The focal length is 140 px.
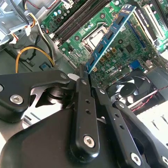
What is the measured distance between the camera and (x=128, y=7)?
14.8 cm

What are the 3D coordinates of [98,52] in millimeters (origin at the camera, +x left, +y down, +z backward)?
(-17, -37, -163)

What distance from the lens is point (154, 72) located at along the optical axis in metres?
0.326

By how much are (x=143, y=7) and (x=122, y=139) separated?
306 mm

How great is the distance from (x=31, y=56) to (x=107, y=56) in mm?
200

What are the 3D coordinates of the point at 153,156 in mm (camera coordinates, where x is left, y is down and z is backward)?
(-42, 44, -86)

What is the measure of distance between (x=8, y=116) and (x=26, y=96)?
0.015 m

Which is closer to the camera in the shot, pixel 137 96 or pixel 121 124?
pixel 121 124

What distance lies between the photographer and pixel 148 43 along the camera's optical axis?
285 millimetres

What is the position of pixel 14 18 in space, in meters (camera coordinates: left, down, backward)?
(0.122, -0.115, -0.232)

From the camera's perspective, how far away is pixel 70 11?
11.64 inches

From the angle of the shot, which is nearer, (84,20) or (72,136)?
(72,136)

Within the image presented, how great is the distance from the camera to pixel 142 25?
0.847 feet

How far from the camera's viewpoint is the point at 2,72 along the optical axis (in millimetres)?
278

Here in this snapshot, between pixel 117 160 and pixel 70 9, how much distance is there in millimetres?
302

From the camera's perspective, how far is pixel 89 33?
1.066 ft

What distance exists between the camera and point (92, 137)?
0.229 ft

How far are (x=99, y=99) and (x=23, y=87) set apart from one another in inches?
2.35

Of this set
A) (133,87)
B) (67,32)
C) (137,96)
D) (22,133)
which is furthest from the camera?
(67,32)

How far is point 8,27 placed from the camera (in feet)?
0.655

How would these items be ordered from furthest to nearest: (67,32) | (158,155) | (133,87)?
(67,32) > (133,87) > (158,155)

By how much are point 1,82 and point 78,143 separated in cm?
5.5
